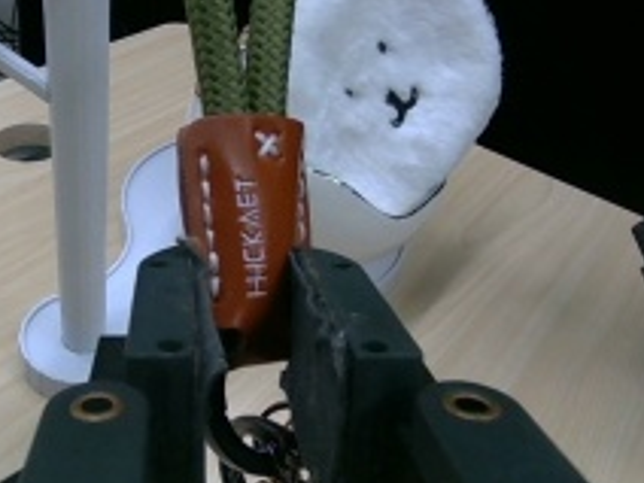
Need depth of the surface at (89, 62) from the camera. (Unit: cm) Around 19.7cm.
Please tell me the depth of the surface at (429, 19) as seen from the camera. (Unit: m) Around 0.324m.
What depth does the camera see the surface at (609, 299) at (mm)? Looks like 416mm.
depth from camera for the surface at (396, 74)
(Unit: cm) Maybe 32.5cm.
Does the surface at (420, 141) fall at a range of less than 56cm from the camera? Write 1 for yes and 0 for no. 1
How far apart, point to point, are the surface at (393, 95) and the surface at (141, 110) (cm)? The distance is about 22.4cm.
